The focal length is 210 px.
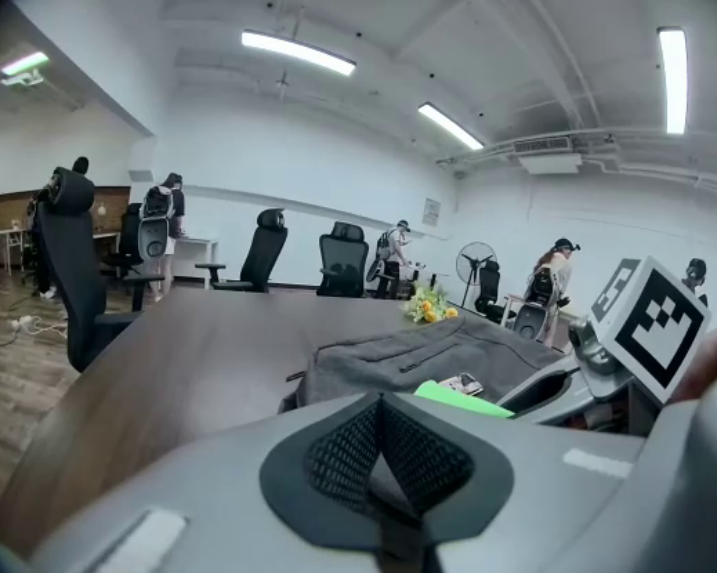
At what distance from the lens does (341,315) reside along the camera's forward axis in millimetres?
621

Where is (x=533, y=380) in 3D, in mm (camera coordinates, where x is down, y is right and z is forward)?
(92, 169, 152)

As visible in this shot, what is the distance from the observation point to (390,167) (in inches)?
138.44

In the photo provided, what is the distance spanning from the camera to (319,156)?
3025mm

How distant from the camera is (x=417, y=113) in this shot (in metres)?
2.68

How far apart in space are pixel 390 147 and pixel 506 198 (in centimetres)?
238.3

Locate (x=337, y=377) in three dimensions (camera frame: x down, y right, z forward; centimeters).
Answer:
(11.6, -2.7, 25.2)

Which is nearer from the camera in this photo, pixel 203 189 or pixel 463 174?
pixel 203 189

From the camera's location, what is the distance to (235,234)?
9.602 ft

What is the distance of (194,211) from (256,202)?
94.0 centimetres

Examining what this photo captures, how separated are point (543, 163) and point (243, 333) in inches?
155.72

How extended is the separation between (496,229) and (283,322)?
166.10 inches

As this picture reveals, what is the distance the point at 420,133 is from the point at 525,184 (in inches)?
83.39

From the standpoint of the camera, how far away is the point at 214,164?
248.2cm

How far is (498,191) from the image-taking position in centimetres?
339.8

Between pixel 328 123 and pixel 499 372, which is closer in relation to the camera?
pixel 499 372

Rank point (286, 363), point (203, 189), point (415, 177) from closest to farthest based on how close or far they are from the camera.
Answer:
point (286, 363) < point (203, 189) < point (415, 177)

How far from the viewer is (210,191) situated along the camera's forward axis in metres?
2.61

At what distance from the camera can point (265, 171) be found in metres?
2.80

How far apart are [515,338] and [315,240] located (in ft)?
11.08

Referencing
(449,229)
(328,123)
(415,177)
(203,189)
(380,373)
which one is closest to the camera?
(380,373)

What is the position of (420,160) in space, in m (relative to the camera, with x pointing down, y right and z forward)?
(-2.522, 1.198, 3.701)

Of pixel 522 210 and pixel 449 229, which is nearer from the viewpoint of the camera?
pixel 522 210
